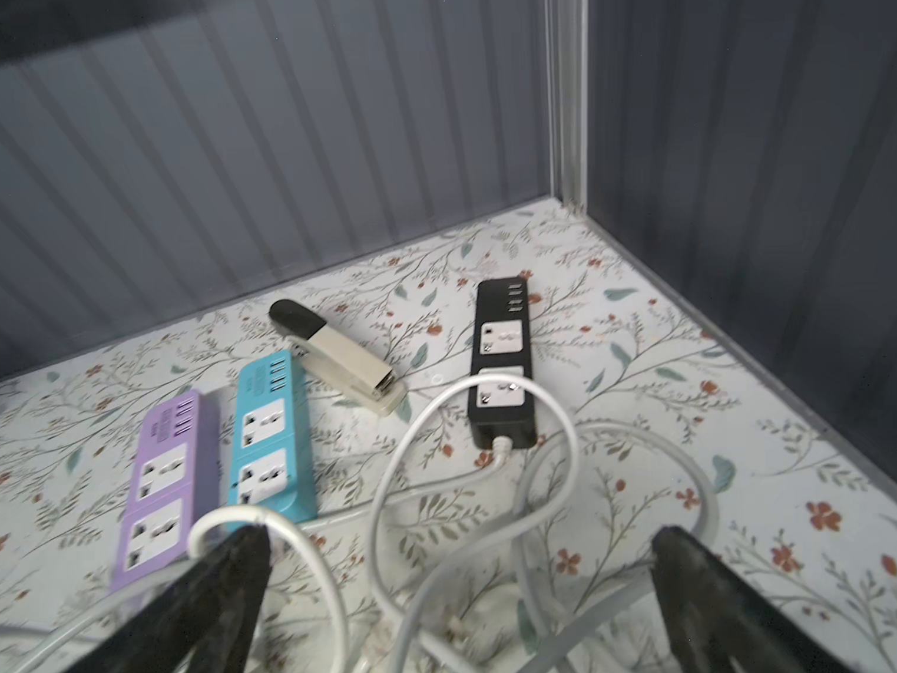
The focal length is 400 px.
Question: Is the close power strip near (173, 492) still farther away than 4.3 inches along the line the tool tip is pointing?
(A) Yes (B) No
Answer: A

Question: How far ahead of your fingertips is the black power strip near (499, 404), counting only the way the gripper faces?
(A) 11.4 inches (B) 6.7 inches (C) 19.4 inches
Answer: B

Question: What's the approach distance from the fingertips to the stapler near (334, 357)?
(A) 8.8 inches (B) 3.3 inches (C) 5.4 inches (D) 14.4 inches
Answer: A

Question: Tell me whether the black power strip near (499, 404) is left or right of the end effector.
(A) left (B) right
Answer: B

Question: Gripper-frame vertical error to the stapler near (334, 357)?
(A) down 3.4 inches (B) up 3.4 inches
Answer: A

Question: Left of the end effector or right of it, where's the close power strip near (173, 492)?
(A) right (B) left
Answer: B

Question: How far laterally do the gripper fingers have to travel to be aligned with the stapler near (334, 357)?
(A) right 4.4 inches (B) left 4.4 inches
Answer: B

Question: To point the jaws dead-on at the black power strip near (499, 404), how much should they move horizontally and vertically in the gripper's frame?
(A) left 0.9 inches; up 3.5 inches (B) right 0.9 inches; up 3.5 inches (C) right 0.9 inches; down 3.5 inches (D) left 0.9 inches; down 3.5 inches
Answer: C

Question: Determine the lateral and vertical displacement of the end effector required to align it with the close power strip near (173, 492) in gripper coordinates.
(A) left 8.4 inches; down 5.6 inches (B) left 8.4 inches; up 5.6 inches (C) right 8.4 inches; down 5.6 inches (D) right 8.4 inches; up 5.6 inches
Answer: A

